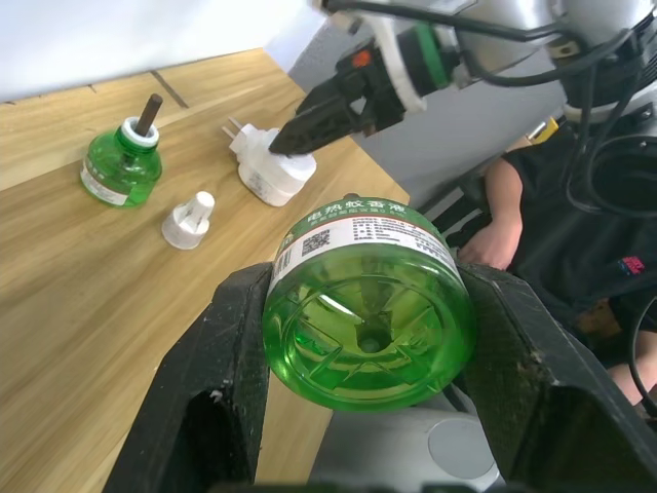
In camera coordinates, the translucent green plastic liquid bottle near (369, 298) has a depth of 7.9 cm.
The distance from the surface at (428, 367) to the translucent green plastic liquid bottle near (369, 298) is 2.1 cm.
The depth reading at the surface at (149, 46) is 34.6 cm.
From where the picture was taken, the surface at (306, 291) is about 7.9 cm away.
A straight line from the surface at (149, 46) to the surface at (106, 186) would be 16.1 cm long.
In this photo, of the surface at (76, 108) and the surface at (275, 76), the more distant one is the surface at (275, 76).
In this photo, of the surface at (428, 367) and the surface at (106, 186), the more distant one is the surface at (106, 186).
